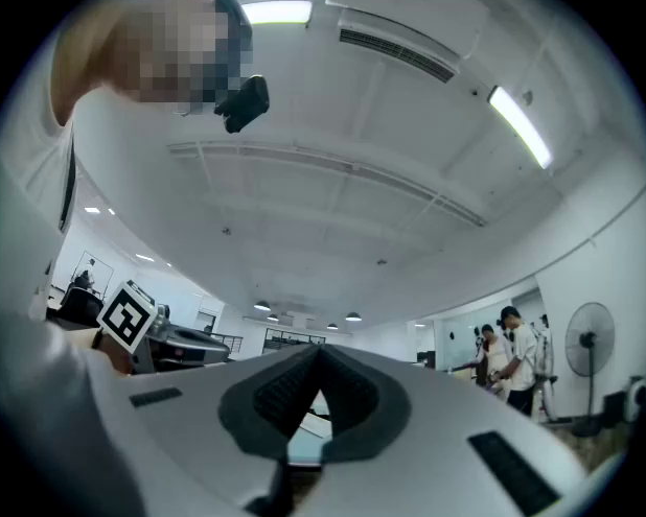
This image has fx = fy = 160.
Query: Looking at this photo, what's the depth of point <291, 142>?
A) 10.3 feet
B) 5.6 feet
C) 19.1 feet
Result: B
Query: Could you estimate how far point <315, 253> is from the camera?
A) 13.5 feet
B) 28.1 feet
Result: A
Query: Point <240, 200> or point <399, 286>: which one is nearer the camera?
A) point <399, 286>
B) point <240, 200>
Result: B
